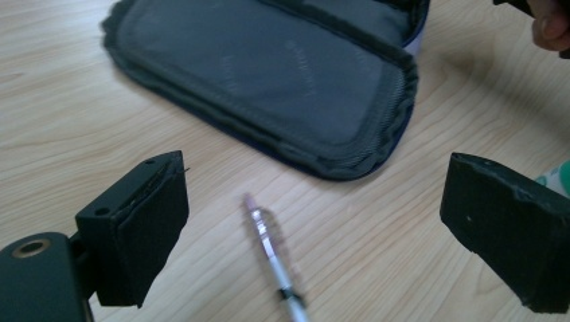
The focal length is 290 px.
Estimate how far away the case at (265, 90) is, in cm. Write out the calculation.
Physical size ≈ 18.0 cm
Edges: (151, 90), (416, 90)
Size in pixels = 416 - 151 = 265 px
Distance = focal length · physical size / size in pixels = 290 · 18.0 / 265 = 19.7 cm
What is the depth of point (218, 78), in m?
0.194
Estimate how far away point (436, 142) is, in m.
0.220
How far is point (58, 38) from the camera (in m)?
0.217
